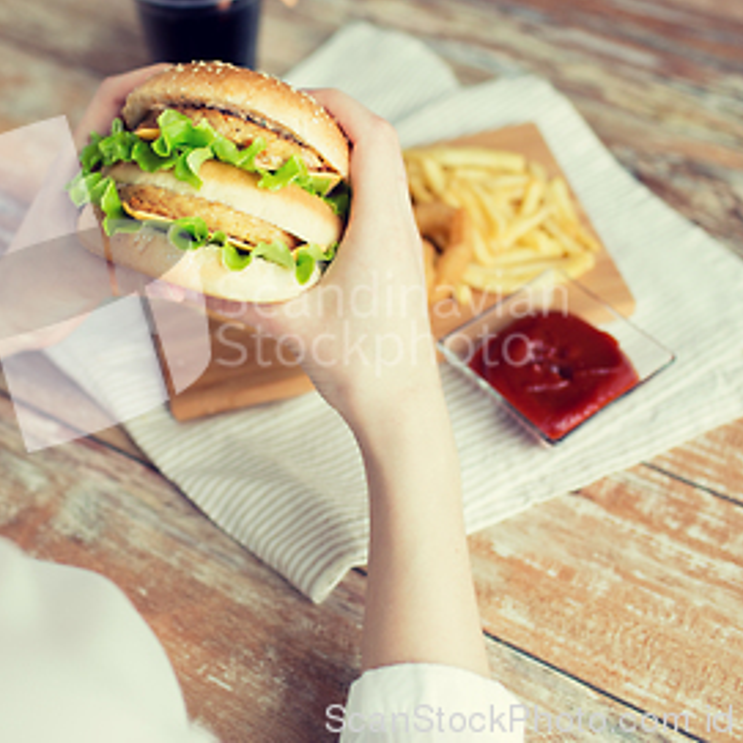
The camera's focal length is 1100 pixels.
the french fries at (492, 220) distance from viewpoint (cm) ... 57.9
straight-line distance the hamburger at (217, 185) to the striped cloth napkin at (500, 470) (cm) ... 18.1
the surface at (667, 253)–the top bun at (242, 102) distance (cm) ... 25.9
estimated depth of the top bun at (242, 102) (cm) ... 48.4
